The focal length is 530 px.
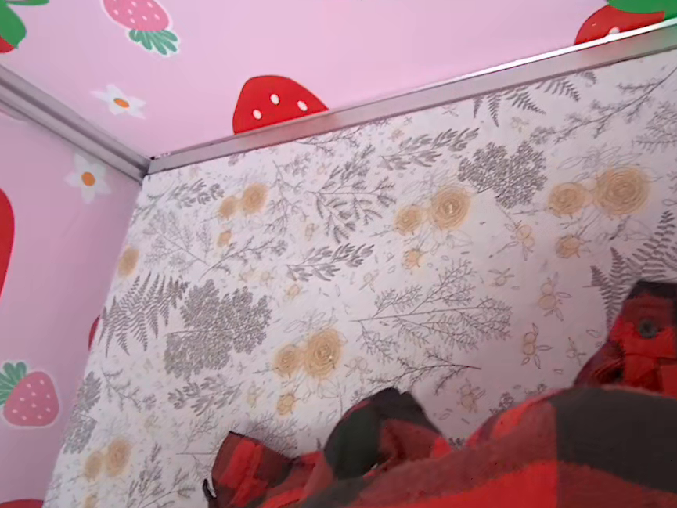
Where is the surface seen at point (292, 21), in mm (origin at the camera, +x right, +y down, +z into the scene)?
(-39, -213, 536)

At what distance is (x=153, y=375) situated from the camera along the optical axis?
0.632 m

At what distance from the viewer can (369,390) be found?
0.454 meters

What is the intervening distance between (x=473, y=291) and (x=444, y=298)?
0.089 feet

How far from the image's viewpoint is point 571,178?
412mm

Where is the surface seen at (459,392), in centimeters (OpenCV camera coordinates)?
(9.8, 10.2, 40.3)

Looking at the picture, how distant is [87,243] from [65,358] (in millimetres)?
148

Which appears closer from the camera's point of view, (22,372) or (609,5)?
(609,5)

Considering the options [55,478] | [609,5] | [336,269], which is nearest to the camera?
[609,5]

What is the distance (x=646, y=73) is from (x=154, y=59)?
1.683ft

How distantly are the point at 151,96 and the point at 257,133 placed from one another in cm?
13.2

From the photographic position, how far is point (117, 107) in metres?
0.739

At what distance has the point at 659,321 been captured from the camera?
0.298m

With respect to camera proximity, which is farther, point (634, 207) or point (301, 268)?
point (301, 268)

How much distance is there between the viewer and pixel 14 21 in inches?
25.06

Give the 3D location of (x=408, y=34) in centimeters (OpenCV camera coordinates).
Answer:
(7.1, -19.8, 50.9)

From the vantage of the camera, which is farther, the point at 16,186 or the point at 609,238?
the point at 16,186

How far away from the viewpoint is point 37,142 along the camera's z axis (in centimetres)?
76.2

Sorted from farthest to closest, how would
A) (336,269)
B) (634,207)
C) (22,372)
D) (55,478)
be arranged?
(22,372) > (55,478) > (336,269) > (634,207)

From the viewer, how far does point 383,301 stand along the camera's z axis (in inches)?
18.91

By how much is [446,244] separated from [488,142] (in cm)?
10.0

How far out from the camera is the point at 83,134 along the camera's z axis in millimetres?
781

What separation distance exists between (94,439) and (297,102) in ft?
1.425
